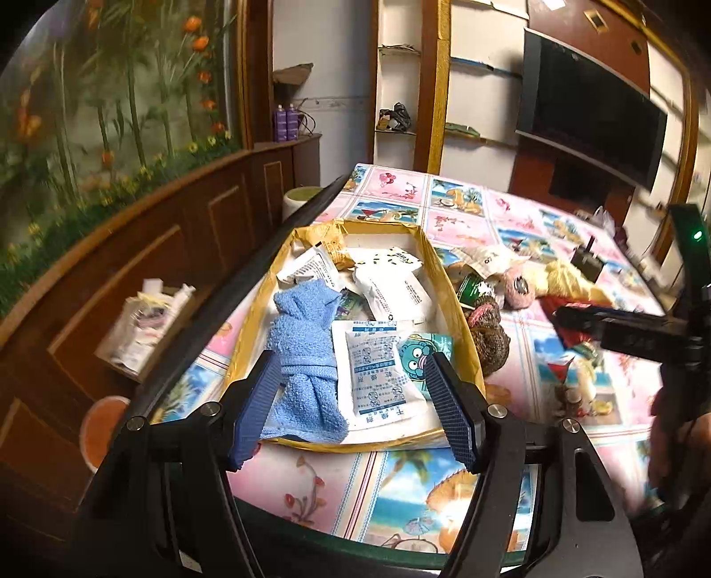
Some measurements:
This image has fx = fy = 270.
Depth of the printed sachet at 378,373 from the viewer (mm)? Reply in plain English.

The printed sachet at 378,373 is at a depth of 192mm.

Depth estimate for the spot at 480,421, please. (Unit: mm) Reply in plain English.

The estimated depth of the spot at 480,421 from the camera is 69mm.

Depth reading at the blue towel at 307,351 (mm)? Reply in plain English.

The blue towel at 307,351 lies at roughly 198mm from the camera.

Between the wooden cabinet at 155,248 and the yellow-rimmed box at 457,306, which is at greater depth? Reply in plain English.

Of the wooden cabinet at 155,248 and the yellow-rimmed box at 457,306, the more remote from the camera is the wooden cabinet.

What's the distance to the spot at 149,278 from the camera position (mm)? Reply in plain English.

The spot at 149,278 lies at roughly 762mm from the camera.

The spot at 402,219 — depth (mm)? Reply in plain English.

Measured from the camera, the spot at 402,219 is 484mm away.

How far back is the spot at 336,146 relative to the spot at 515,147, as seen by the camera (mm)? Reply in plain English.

The spot at 336,146 is farther from the camera than the spot at 515,147 by 325mm.

